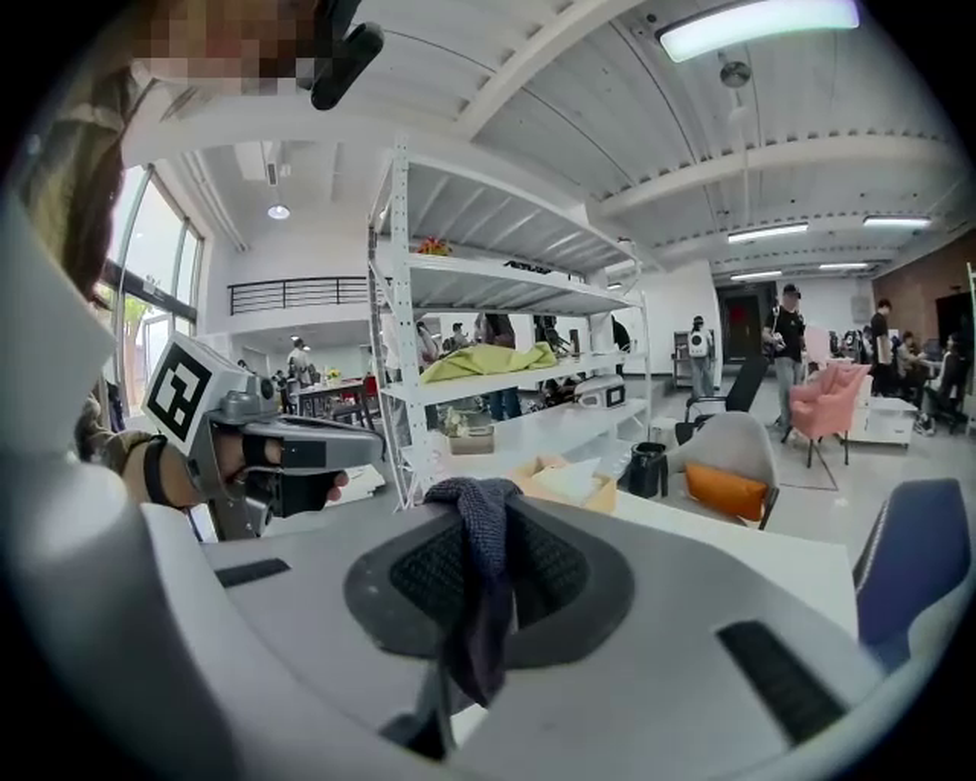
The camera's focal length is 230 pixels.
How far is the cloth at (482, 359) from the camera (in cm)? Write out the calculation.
Real size ~ 54.2 cm
Edge pixels: (430, 366), (551, 352)
Size in pixels = sqrt((551 - 430)**2 + (366 - 352)**2) = 122 px
Distance from the camera = focal length * real size / size in pixels = 230 * 54.2 / 122 = 102.2 cm
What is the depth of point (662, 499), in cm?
85.9
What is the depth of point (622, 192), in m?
2.044
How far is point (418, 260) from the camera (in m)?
0.650
